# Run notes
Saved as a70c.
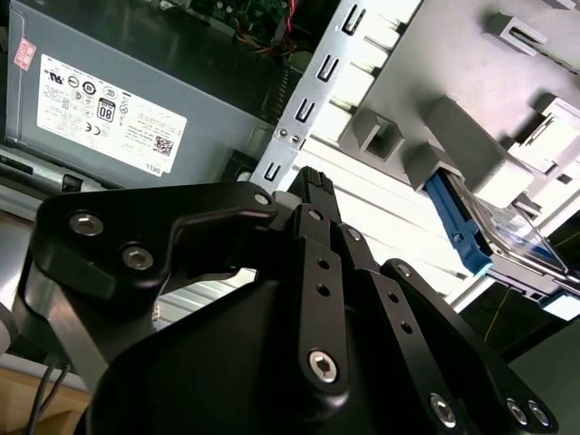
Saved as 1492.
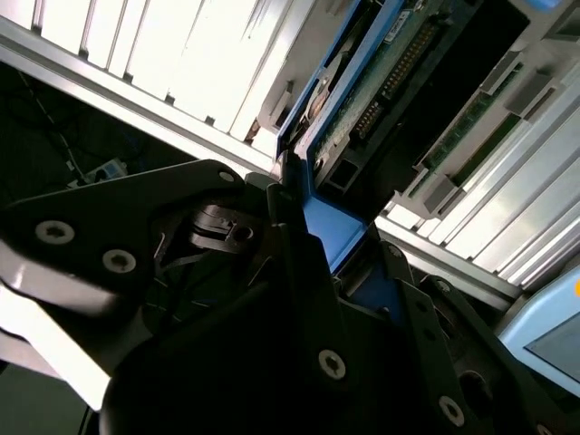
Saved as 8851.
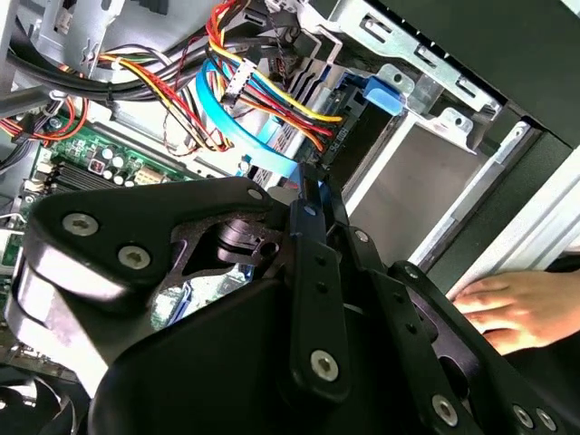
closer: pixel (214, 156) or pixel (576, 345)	pixel (214, 156)
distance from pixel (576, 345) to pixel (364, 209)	0.40 metres
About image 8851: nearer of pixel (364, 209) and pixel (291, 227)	pixel (291, 227)
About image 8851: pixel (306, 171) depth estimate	0.15 metres
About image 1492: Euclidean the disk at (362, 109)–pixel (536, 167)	0.31 metres
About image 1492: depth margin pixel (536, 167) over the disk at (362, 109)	0.22 metres
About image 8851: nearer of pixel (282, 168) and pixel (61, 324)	pixel (61, 324)
